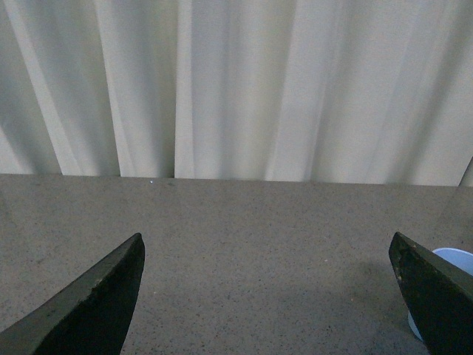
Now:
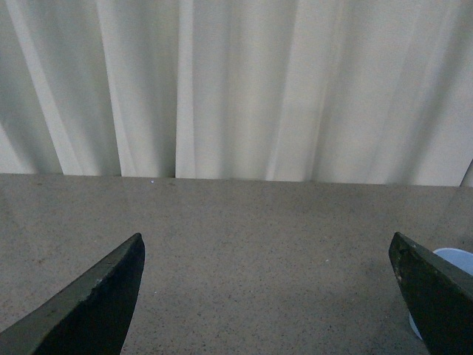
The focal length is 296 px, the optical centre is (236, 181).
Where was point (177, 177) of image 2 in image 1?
[176, 177]
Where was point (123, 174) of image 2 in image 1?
[122, 175]
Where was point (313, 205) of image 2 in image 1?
[312, 205]
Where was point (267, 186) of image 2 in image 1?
[267, 186]
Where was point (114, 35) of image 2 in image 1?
[113, 35]
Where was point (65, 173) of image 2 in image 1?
[64, 173]
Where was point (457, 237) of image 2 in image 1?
[456, 236]
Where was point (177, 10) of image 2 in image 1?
[176, 10]
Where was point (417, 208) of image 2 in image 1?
[417, 208]
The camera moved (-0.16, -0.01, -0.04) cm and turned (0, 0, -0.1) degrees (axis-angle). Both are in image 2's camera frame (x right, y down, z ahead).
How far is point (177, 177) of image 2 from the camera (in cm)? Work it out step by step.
Same point in image 1: (176, 177)
Lens distortion: small
Corrected for the turn = (176, 177) rotated by (0, 0, 0.1) degrees = (176, 177)
Shift in x = 176 - 177 = -1 px, too small to triangulate
Depth: about 67.8 cm
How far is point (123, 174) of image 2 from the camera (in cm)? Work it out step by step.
Same point in image 1: (122, 175)
Lens distortion: small
Corrected for the turn = (122, 175) rotated by (0, 0, 0.1) degrees = (122, 175)
Shift in x = 122 - 123 = -1 px, too small to triangulate
Depth: about 67.5 cm
